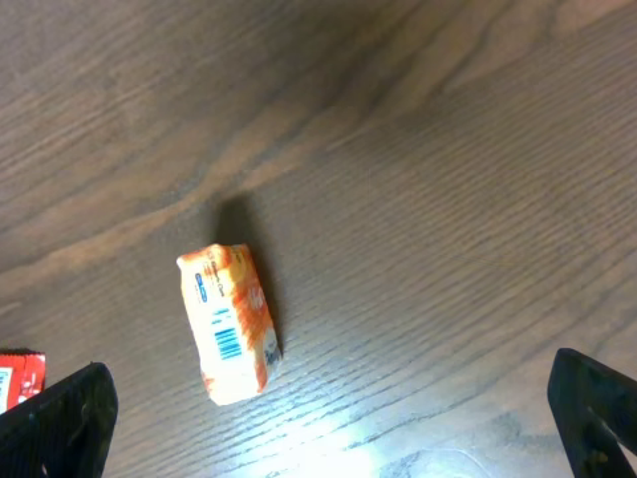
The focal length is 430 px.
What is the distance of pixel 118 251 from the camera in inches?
10.51

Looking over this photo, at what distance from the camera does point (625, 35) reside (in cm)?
24.1

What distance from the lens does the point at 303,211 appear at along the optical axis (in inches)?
10.11

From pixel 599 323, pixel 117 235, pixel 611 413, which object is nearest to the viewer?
pixel 611 413

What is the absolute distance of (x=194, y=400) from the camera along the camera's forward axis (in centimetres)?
26.1

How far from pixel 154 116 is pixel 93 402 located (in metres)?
0.217

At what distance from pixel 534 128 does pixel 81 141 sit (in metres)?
0.274

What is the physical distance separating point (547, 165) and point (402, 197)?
8.4 cm

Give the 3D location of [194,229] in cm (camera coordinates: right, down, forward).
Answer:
(-7.5, -0.6, 26.3)

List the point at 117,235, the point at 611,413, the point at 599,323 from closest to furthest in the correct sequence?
1. the point at 611,413
2. the point at 599,323
3. the point at 117,235

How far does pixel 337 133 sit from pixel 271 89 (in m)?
0.049

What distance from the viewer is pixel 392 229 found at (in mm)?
252

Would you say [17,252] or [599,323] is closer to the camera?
[599,323]

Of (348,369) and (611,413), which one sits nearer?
(611,413)

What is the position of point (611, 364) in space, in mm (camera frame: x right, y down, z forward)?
(165, 71, 239)

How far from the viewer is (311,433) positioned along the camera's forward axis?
254mm

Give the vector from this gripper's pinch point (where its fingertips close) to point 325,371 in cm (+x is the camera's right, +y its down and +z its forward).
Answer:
(0.4, 4.3, 15.9)

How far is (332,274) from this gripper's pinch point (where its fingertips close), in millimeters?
160

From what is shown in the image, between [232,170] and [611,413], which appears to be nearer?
[611,413]

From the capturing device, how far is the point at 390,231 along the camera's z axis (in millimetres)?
252

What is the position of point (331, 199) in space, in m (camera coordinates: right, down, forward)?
(0.008, -0.023, 0.255)

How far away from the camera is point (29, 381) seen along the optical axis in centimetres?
27.0

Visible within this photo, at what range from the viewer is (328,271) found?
25.5cm

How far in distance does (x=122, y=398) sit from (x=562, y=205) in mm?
286

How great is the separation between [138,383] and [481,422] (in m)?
0.205

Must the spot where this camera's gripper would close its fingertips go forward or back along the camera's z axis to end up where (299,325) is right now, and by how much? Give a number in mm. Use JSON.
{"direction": "forward", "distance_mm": 161}

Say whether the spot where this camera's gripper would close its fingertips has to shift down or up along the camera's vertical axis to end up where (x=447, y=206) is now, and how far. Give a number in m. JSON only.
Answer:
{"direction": "up", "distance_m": 0.053}
